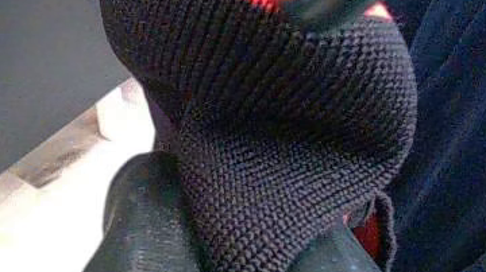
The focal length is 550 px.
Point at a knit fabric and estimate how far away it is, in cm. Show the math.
Pixel: (292, 120)
Endpoints: (175, 153), (415, 102)
Span in the image = √((415 − 175)² + (153 − 102)²) = 245 px
Real span ≈ 3.0 cm
Depth = focal length × real span ÷ span in the image = 550 × 3.0 ÷ 245 = 6.7 cm
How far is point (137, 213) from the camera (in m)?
0.07
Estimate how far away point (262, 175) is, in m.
0.07
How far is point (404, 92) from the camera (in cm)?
6.3
